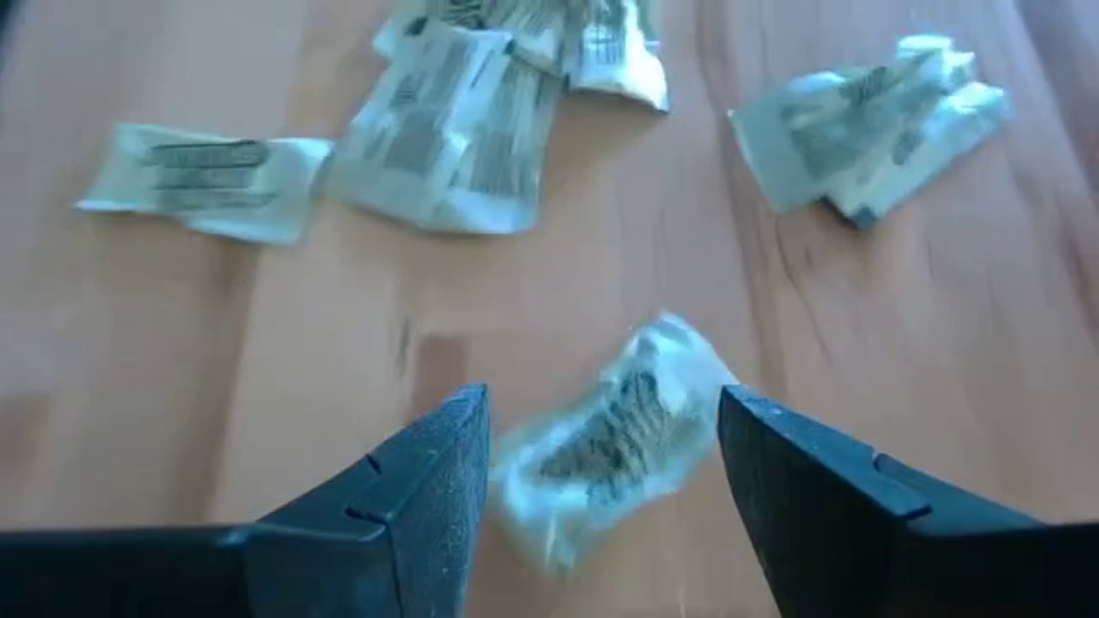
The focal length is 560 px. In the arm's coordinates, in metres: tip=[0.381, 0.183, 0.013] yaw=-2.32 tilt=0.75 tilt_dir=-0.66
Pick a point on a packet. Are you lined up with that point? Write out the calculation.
Packet: pixel (608, 454)
Going straight down, the gripper lands at: (610, 425)
Offset right in the picture ≈ -0.001 m
Offset up in the picture ≈ -0.006 m
Picture right, in the arm's axes = (cos(yaw), sin(yaw)) = (cos(-2.32), sin(-2.32)) = (-0.681, -0.732)
Picture up, in the arm's axes = (-sin(yaw), cos(yaw)) = (0.732, -0.681)
Move = offset right * picture right + offset up * picture up = -0.001 * (-0.681, -0.732) + (-0.006) * (0.732, -0.681) = (-0.004, 0.005) m
New position = tip + move = (0.381, 0.183) + (-0.004, 0.005) = (0.377, 0.188) m
Length of the move = sqrt((-0.004)^2 + 0.005^2) = 0.006 m
Lined up (within 0.02 m)? 0.006 < 0.02, so yes
